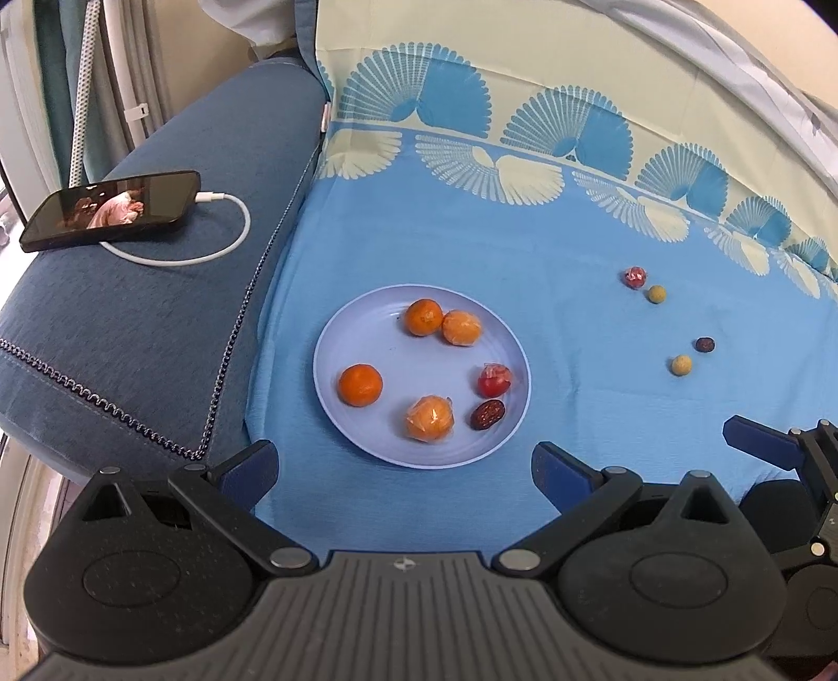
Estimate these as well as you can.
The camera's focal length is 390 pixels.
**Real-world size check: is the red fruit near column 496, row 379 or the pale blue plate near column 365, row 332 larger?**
pale blue plate

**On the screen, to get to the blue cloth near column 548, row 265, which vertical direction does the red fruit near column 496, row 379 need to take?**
up

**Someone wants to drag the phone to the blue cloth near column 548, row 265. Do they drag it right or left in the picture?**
right

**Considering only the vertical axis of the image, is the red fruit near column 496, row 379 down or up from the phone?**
down

